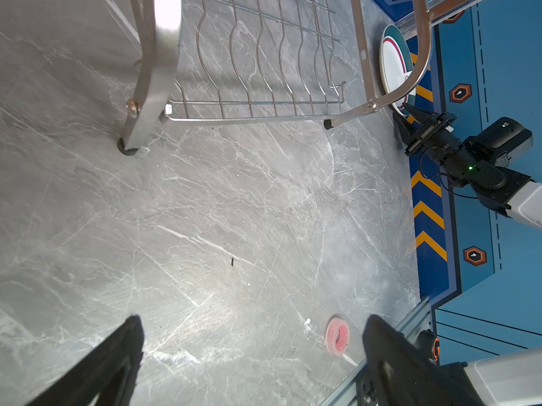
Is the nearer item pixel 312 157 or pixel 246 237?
pixel 246 237

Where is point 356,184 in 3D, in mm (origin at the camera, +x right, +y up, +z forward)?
(163, 35, 453)

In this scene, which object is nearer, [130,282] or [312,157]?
[130,282]

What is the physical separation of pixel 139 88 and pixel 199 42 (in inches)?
6.67

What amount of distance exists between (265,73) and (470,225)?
0.647 m

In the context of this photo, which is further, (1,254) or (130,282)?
(130,282)

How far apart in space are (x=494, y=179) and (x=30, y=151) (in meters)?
0.645

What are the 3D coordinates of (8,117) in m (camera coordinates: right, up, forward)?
(-0.180, 0.055, 0.143)

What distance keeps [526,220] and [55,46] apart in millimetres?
659

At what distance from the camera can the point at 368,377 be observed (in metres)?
0.432

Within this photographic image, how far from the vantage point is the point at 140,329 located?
0.089 m

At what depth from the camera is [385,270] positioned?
520 millimetres

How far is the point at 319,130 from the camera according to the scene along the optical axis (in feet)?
1.243

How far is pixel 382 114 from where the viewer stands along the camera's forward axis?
54.8 centimetres

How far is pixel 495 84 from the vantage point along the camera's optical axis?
0.576 metres

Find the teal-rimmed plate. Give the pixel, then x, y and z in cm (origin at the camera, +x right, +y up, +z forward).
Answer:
(392,59), at (30.3, 33.7, 58.8)

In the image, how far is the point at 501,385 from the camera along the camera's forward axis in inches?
13.88

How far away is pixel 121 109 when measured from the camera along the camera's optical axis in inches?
7.41
